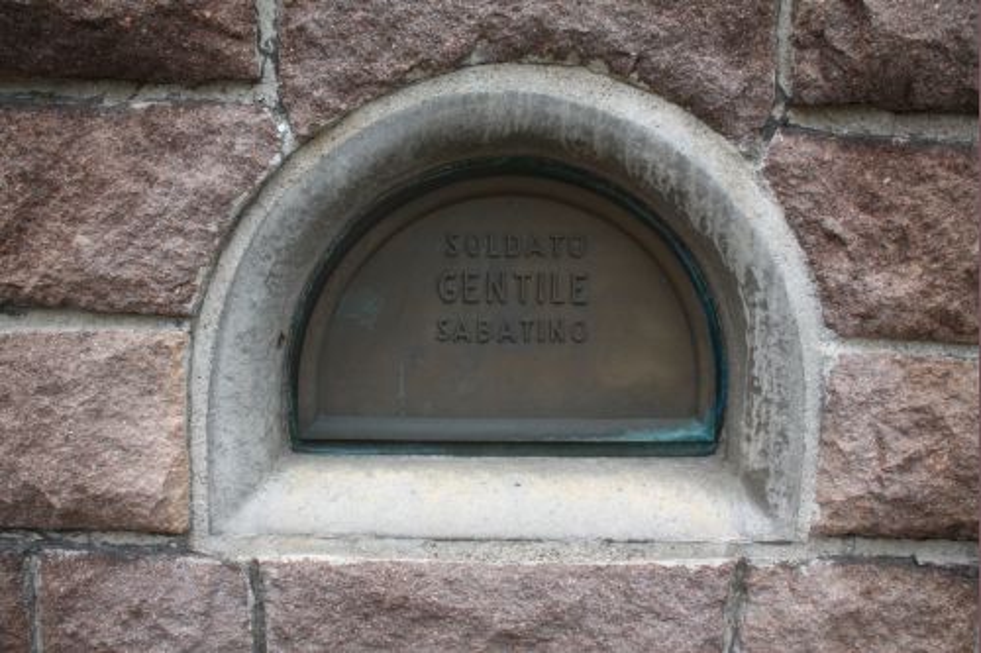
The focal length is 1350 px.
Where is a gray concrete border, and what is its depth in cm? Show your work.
Pixel: (509, 489)
Edge pixels: (197, 359), (815, 306)
Span in pixels = sqrt((815 - 197)**2 + (359 - 306)**2) = 620 px
Real span ~ 57.0 cm
Distance = focal length * real span / span in pixels = 1350 * 57.0 / 620 = 124.1 cm
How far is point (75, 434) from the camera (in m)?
1.225
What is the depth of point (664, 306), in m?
1.296
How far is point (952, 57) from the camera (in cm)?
120.4
